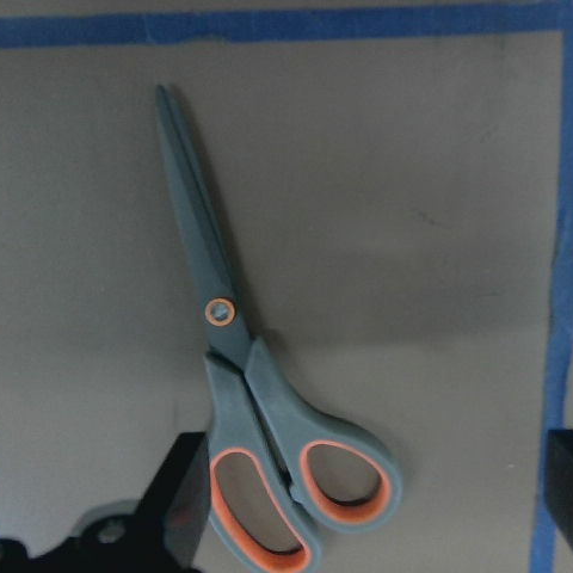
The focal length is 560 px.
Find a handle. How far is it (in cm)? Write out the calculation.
Position in the image: (299, 429)
Opposite edges: (257, 402), (390, 516)
Size in pixels = √((390 - 257)² + (516 - 402)²) = 175 px
Actual size ≈ 7.1 cm
Distance from the camera = focal length · actual size / size in pixels = 560 · 7.1 / 175 = 22.7 cm
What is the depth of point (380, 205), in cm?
20.2
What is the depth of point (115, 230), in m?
0.201
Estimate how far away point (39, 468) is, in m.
0.225
